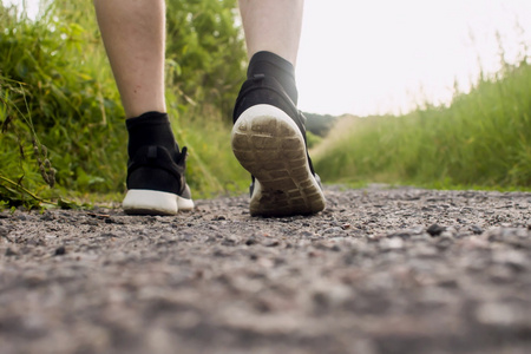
Question: depth of the black sneaker at x=274, y=151
[cm]
Answer: 87.6 centimetres.

Question: how far the white midsole at x=155, y=202 from the black ankle sock at x=275, y=71
[cm]
Answer: 25.5 centimetres.

Question: Need depth of the spot at x=289, y=19 from the camera. [cm]
Answer: 94.8 centimetres.

Question: How far apart are the black sneaker at x=274, y=151 and the spot at x=24, y=207 in real space, point to point (cm)?
Answer: 38.1 centimetres.

Question: How far from the camera would you say the white midsole at x=155, y=202 is (cm)?
Answer: 100.5 centimetres.

